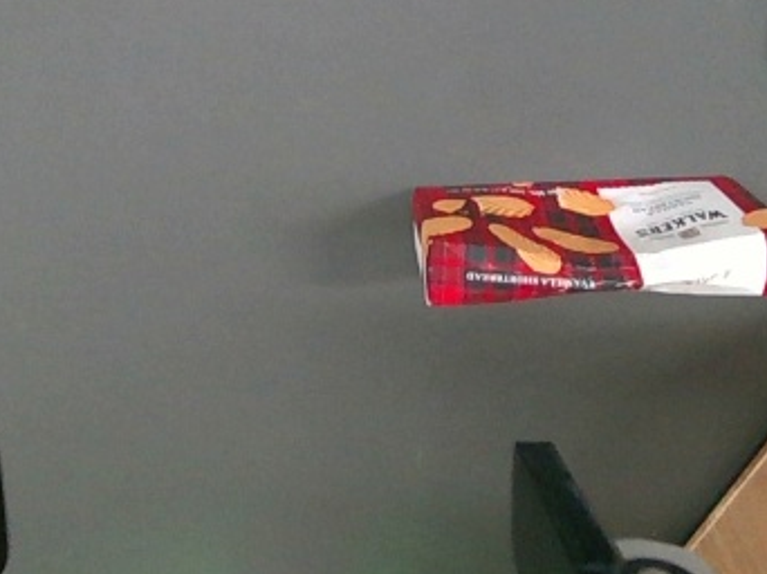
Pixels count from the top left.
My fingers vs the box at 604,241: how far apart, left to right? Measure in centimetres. 18.6 to the right
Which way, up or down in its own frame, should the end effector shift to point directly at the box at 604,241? down
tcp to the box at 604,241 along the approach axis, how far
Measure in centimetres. 35.0
